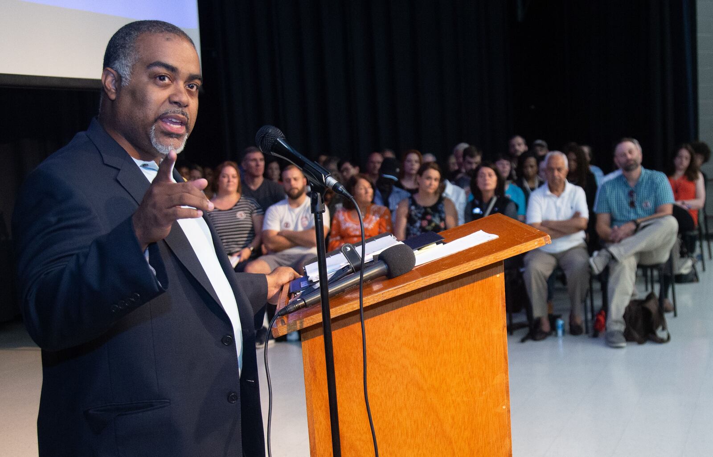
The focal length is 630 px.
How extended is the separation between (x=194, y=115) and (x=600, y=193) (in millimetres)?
3971

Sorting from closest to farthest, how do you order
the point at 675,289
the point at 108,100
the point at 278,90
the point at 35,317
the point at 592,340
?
the point at 35,317, the point at 108,100, the point at 592,340, the point at 675,289, the point at 278,90

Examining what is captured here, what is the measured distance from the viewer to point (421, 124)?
8.90 meters

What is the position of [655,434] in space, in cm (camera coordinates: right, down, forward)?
(129, 89, 272)

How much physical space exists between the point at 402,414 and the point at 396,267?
1.15ft

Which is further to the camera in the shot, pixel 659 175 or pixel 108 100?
pixel 659 175

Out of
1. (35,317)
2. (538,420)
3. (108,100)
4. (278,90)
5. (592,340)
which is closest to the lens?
(35,317)

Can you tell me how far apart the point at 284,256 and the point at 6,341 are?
2.64 metres

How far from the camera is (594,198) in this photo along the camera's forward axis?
5582mm

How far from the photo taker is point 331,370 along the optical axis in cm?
123

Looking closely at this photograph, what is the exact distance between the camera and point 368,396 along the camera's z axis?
57.8 inches

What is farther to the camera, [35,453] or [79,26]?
[79,26]

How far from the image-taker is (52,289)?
992 mm

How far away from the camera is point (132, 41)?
49.6 inches

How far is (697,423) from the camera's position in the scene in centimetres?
280

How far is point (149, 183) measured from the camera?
1.26 meters

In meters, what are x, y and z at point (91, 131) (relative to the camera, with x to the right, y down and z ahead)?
(-0.53, -0.19, 1.26)

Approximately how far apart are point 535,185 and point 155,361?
17.2 feet

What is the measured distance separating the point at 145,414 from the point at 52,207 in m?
0.39

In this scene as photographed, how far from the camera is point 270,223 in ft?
16.1

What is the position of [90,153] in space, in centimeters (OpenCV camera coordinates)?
(-50, -14, 119)

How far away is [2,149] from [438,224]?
4315mm
